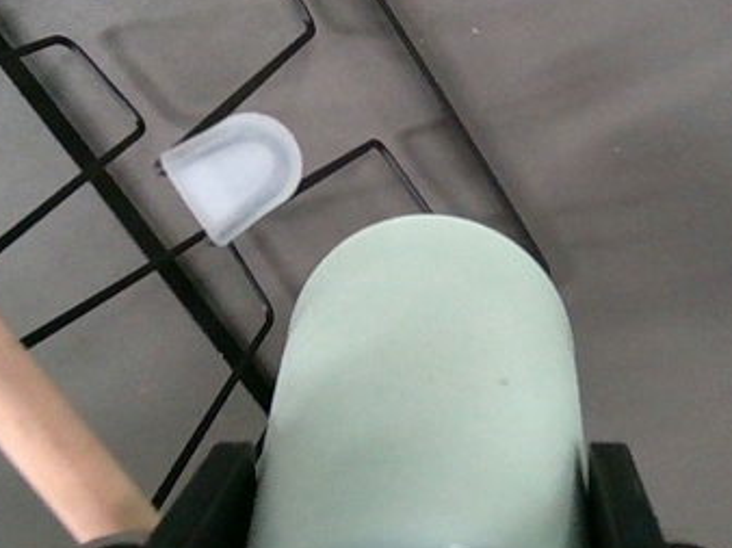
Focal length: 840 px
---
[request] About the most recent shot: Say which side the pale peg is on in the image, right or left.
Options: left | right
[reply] left
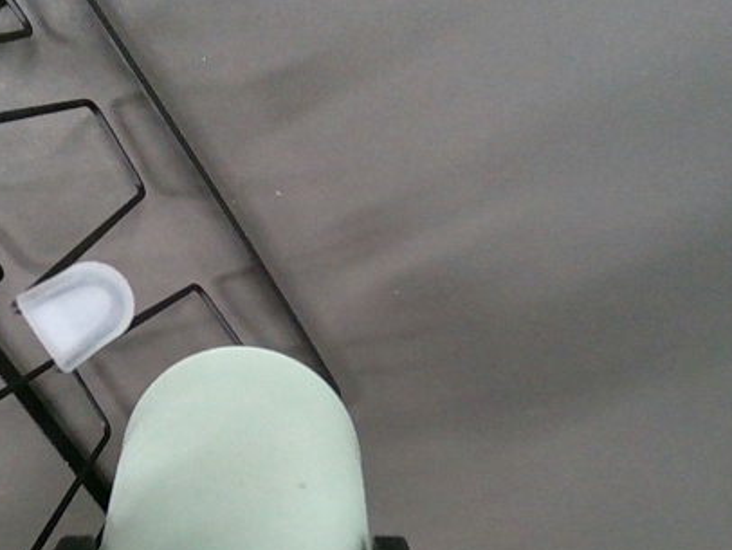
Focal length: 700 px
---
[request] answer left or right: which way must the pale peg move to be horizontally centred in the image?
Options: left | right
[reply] right
